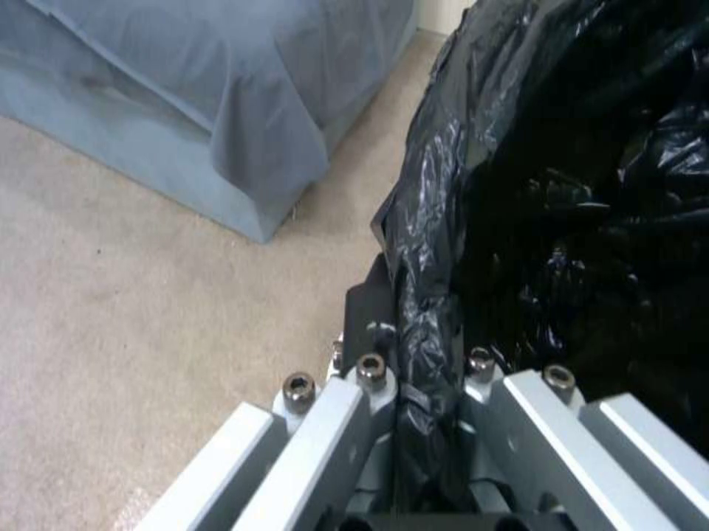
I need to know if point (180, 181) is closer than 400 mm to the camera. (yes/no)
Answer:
no
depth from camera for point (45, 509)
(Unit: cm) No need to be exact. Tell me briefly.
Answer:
From where the picture was taken, point (45, 509) is about 45 cm away.
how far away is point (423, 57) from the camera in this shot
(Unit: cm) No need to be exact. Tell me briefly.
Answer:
From the lens, point (423, 57) is about 103 cm away.
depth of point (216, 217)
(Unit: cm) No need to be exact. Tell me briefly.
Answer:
The camera sees point (216, 217) at a depth of 70 cm.
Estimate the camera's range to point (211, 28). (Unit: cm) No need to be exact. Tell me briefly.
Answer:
The camera is separated from point (211, 28) by 46 cm.
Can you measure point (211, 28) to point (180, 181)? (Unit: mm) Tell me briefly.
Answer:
The 3D distance between point (211, 28) and point (180, 181) comes to 284 mm.
